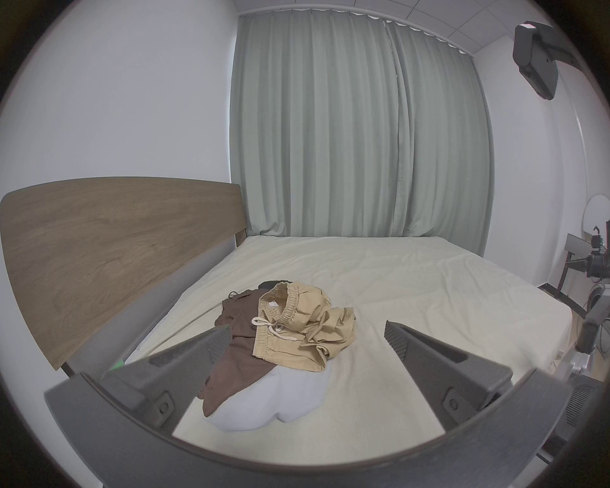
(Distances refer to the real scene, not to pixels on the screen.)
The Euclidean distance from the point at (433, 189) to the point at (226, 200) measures 1.82 meters.
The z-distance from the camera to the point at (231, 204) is 1.17 meters.
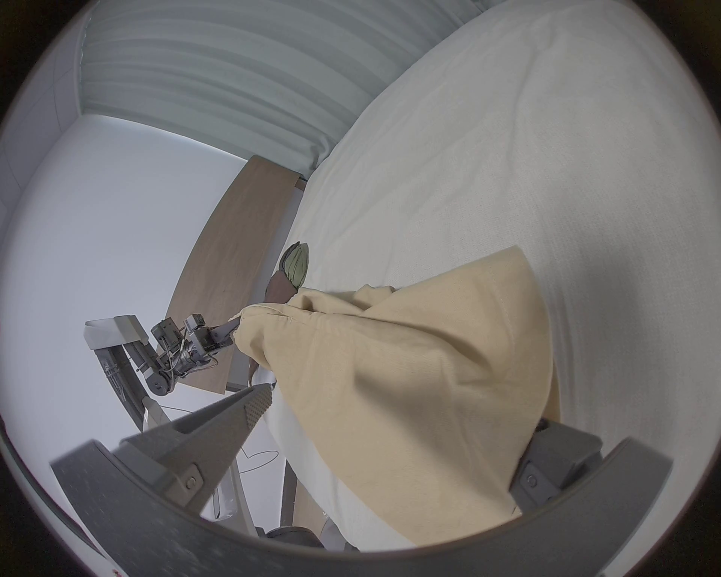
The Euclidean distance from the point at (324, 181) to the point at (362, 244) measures 0.66 meters.
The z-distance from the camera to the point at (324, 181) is 0.81 meters.
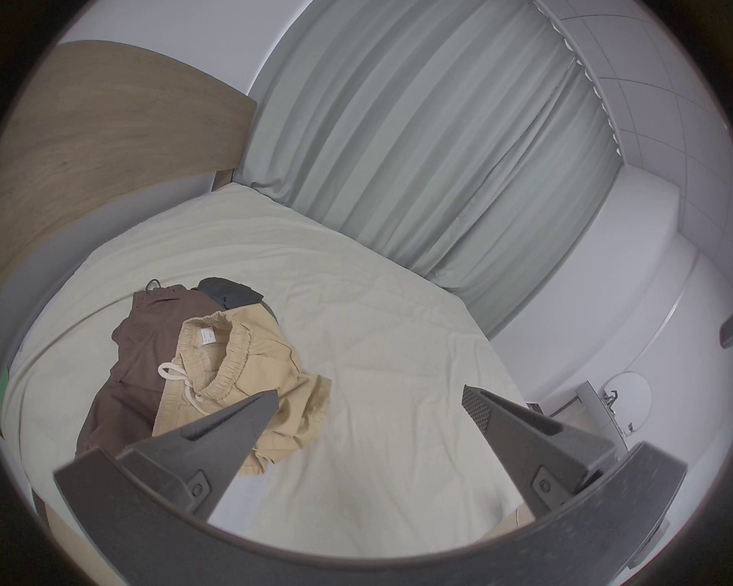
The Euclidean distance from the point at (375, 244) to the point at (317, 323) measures 0.94 meters.
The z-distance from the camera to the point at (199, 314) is 0.30 meters.
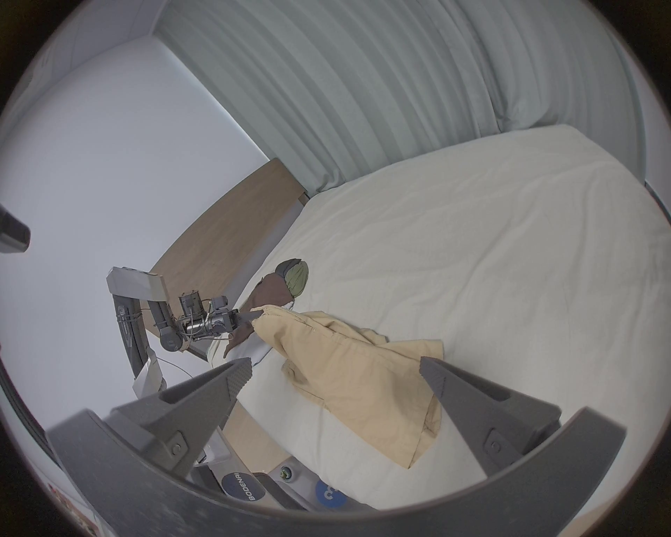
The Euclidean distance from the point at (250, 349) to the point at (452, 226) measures 0.76 meters.
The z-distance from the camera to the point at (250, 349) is 0.57 meters.
